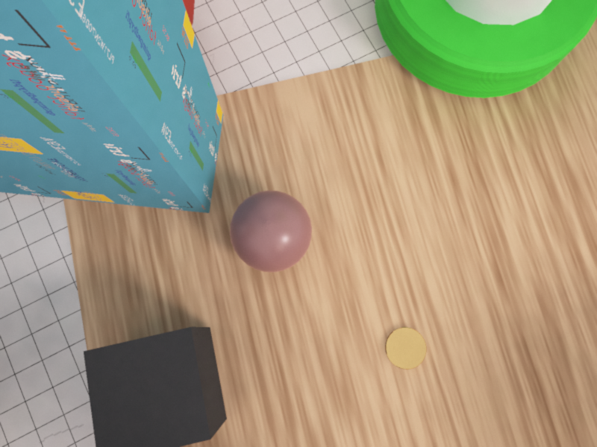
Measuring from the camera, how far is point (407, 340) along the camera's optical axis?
0.808ft

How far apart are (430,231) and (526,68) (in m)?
0.094

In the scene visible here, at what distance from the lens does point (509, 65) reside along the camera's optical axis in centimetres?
24.3

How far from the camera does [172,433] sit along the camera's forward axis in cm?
19.7

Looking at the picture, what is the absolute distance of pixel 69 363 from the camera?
0.247 m

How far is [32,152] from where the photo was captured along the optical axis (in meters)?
0.186

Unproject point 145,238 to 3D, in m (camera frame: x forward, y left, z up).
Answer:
(0.259, 0.080, -0.008)

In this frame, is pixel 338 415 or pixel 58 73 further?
pixel 338 415

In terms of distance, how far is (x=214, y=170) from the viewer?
264 millimetres

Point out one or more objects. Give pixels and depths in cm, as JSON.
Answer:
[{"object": "ball", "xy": [271, 231], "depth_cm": 22.0}]

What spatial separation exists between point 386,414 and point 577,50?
0.751 feet

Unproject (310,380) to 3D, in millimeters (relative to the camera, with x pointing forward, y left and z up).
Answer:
(244, -6, -78)

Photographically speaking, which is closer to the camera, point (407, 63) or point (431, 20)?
point (431, 20)

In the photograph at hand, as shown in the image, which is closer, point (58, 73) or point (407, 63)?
point (58, 73)

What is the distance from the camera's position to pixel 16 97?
137mm

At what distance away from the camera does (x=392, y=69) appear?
0.916 ft

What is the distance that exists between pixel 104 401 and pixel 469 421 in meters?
0.169

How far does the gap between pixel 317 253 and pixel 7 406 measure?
0.171 metres
